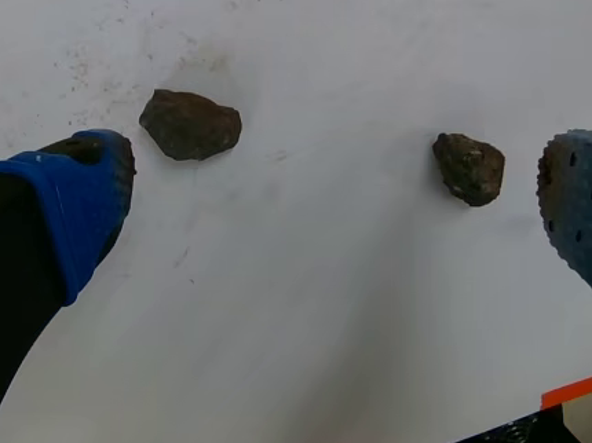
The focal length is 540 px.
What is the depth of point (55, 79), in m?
0.161
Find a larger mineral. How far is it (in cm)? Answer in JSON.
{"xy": [192, 123], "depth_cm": 15.5}
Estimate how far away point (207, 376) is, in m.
0.193
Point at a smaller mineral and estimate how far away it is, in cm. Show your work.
Location: (470, 168)
Endpoints: (439, 169), (503, 169)
Size in the image = 503 − 439 = 64 px
Physical size ≈ 2.0 cm
Depth = focal length × physical size / size in the image = 540 × 2.0 / 64 = 16.9 cm
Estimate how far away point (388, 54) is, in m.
0.178
